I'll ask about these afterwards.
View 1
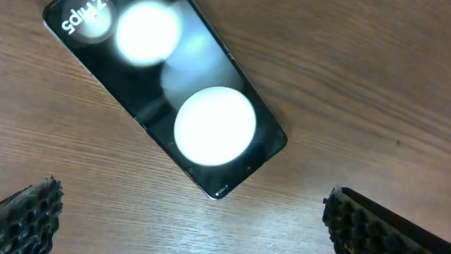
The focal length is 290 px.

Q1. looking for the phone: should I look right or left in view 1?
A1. left

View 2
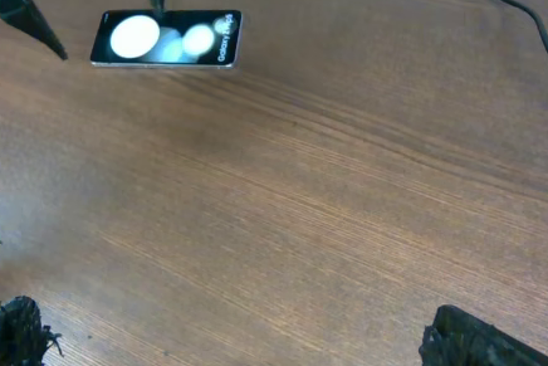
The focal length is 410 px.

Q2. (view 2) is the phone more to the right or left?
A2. left

